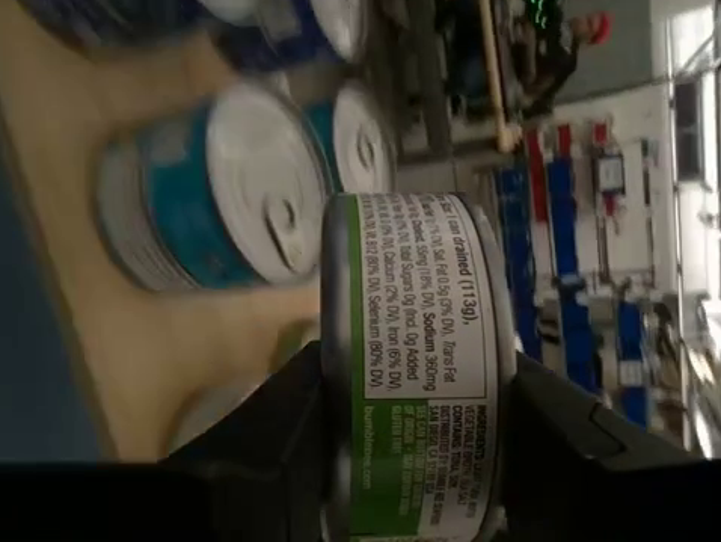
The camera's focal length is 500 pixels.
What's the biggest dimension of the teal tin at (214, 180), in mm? Around 100 mm.
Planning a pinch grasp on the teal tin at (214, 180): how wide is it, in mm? Around 67 mm.
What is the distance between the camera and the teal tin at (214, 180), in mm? Around 168 mm.
